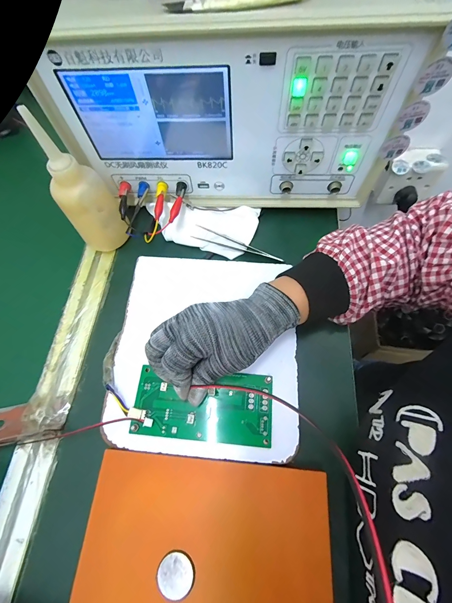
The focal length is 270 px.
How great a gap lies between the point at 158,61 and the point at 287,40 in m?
0.107

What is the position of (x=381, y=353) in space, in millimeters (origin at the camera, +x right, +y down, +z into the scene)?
(427, 144, 739)

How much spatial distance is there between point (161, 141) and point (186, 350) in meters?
0.232

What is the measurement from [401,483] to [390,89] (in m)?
0.316

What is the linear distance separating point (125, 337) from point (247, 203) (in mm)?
232

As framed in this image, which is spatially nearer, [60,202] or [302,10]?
[302,10]

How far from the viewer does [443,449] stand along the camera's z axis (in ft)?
0.557

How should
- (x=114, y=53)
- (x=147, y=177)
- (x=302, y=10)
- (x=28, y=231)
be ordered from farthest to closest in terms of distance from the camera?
(x=28, y=231) → (x=147, y=177) → (x=114, y=53) → (x=302, y=10)

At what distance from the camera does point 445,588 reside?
0.149 metres

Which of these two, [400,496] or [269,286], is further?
[269,286]

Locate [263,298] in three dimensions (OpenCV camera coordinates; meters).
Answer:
(0.036, -0.003, 0.259)

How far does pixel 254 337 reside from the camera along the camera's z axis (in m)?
0.235

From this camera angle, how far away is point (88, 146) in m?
0.307

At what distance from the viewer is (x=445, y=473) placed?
0.537ft

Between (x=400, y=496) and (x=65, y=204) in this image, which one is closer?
(x=400, y=496)

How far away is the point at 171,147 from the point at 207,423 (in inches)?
11.73

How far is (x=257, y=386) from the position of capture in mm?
270

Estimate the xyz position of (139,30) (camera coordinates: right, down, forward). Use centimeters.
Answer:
(-6.8, -21.4, 21.2)

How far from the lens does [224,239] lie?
0.349m

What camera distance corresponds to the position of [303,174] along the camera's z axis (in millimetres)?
322

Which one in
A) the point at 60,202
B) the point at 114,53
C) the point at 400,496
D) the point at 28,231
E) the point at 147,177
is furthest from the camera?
the point at 28,231

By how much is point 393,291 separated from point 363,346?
522 millimetres

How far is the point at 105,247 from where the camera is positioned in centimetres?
35.5
